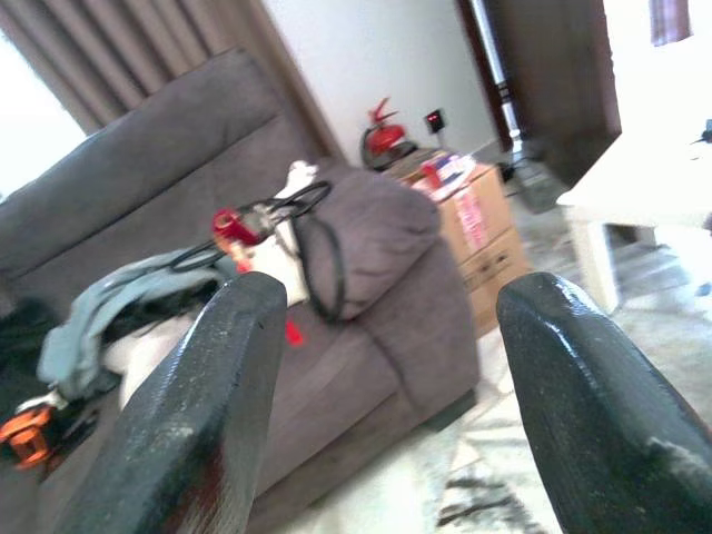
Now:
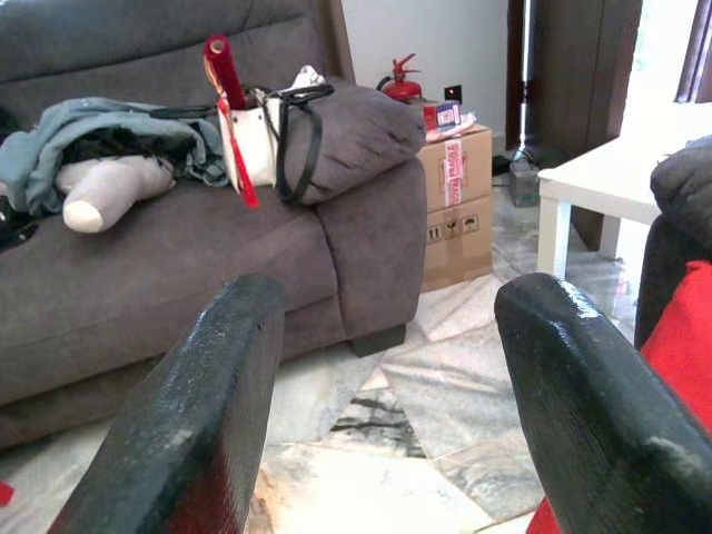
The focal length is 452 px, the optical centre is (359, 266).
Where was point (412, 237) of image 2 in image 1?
[456, 309]
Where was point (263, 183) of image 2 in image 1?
[294, 301]
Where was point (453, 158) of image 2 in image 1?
[466, 208]
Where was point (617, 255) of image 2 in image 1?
[658, 241]
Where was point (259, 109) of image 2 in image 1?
[271, 237]
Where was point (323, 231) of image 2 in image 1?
[370, 337]
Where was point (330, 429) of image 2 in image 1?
[438, 525]
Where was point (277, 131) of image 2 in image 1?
[294, 251]
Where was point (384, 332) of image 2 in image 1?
[455, 402]
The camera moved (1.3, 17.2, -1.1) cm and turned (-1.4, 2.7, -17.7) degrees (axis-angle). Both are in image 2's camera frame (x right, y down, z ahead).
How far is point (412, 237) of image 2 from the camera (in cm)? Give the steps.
Match in image 1: (456, 309)
Lens distortion: small
Without the rotation = (456, 309) rotated by (1.4, -2.7, 17.7) degrees = (418, 322)
Shift in y = 322 − 237 = 85 px
Pixels from centre = 322 − 266 = 56 px
Depth = (focal length × move down − pixels from centre × move ahead) ÷ shift = (452 × 17.2 − 56 × (-1.1)) ÷ 85 = (7774.4 − (-61.6)) ÷ 85 = 7836 ÷ 85 = 92.2 cm
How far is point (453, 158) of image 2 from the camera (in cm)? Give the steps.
Match in image 1: (466, 208)
Lens distortion: small
Without the rotation = (466, 208) rotated by (1.4, -2.7, 17.7) degrees = (458, 229)
Shift in y = 229 − 158 = 71 px
Pixels from centre = 229 − 266 = -37 px
Depth = (focal length × move down − pixels from centre × move ahead) ÷ shift = (452 × 17.2 − (-37) × (-1.1)) ÷ 71 = (7774.4 − 40.7) ÷ 71 = 7733.7 ÷ 71 = 108.9 cm
